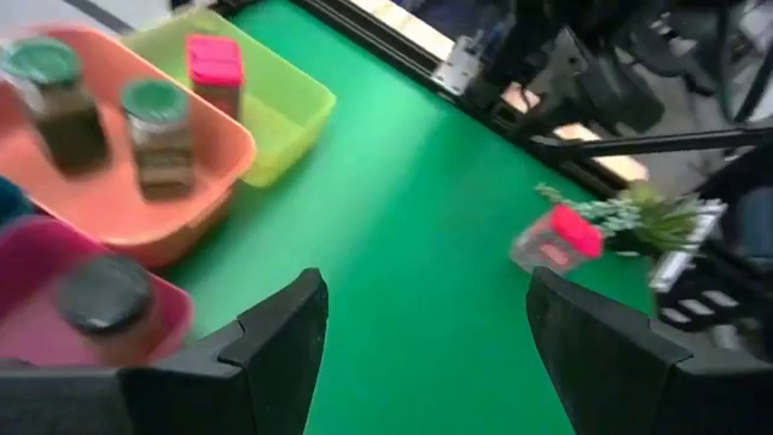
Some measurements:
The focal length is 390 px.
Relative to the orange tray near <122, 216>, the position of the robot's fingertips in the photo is lower.
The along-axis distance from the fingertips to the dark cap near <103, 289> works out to 3.6 inches.
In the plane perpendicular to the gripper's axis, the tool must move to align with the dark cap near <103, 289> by 6.6 inches to the left and 2.1 inches down.
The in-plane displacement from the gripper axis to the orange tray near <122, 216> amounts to 9.6 inches to the left and 2.2 inches down.
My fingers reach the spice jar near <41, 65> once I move 9.8 inches to the left, 2.6 inches up and 7.4 inches forward.
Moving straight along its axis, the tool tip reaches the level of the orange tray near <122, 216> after 8.7 inches.
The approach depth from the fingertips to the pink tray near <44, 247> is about 5.9 inches.
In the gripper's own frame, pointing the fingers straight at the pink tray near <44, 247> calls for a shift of 9.9 inches to the left and 2.1 inches down.
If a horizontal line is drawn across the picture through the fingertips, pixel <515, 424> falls below it.
